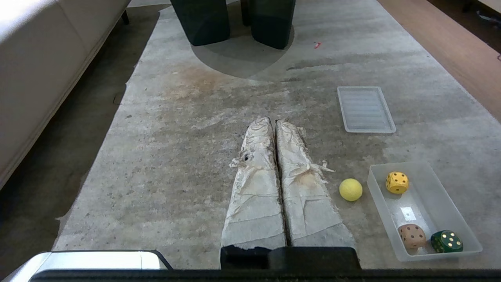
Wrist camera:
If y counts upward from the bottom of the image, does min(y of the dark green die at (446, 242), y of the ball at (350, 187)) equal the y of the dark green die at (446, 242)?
yes

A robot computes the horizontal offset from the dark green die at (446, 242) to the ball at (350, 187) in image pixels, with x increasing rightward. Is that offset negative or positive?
negative

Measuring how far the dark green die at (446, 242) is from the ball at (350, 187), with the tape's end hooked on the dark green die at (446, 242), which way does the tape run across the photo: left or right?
left

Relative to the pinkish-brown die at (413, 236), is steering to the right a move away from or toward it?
toward

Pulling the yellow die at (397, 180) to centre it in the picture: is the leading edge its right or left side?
left

